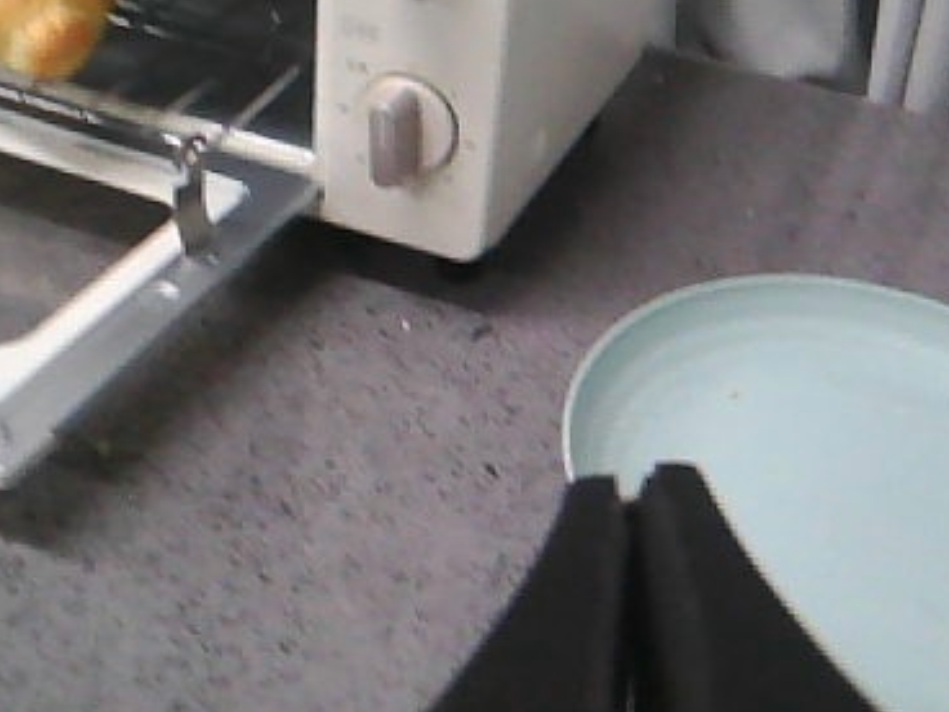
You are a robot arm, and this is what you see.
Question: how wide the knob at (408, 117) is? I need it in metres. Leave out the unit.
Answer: 0.029

